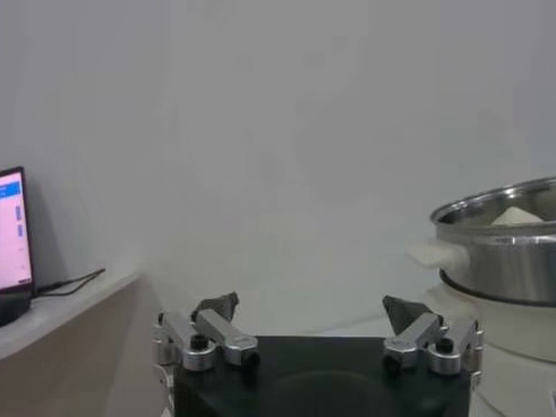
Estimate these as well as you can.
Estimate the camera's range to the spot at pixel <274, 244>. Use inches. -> 29.2 in.
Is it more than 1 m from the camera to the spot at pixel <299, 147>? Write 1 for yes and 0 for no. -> 0
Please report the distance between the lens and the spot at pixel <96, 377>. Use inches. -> 31.8 in.
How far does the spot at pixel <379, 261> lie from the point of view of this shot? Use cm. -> 72.3 cm.
